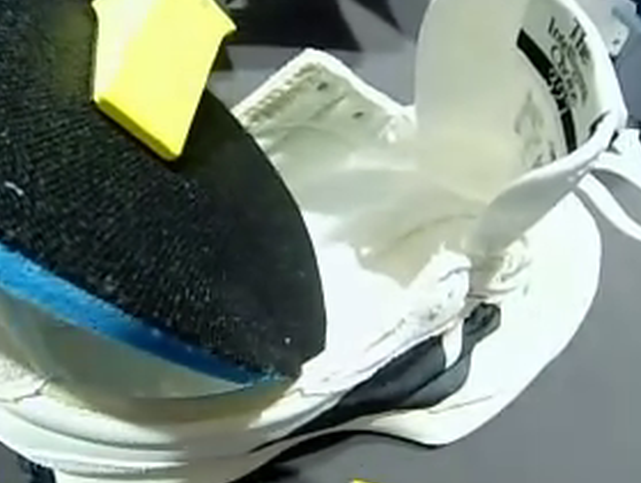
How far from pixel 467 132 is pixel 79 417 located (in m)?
0.131

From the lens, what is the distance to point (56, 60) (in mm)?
66

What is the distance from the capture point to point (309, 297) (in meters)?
0.114

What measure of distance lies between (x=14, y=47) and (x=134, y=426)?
0.083 metres

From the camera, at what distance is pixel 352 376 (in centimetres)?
11.2

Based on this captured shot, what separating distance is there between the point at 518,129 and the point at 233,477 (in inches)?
5.81

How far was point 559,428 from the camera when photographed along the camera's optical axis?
0.219 metres

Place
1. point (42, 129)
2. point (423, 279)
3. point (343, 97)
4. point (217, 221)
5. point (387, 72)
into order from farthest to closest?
1. point (387, 72)
2. point (343, 97)
3. point (423, 279)
4. point (217, 221)
5. point (42, 129)

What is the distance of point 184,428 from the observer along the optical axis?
102mm

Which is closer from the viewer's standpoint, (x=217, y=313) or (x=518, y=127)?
(x=217, y=313)

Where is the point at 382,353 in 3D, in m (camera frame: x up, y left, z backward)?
(-0.026, -0.015, -0.113)

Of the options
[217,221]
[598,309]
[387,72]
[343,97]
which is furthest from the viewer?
[387,72]

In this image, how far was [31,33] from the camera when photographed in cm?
6.3

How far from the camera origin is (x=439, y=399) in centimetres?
17.0

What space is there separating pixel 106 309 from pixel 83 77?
0.139 feet

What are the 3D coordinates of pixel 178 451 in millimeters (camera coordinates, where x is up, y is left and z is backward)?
(-52, 34, -109)

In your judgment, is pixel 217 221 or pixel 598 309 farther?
pixel 598 309

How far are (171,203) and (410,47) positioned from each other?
0.385 m

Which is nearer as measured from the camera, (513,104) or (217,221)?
(217,221)

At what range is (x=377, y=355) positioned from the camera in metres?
0.112

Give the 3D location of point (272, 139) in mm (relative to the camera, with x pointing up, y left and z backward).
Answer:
(30, 13, -140)

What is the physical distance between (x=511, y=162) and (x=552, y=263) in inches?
3.14

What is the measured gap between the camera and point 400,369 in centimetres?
13.6
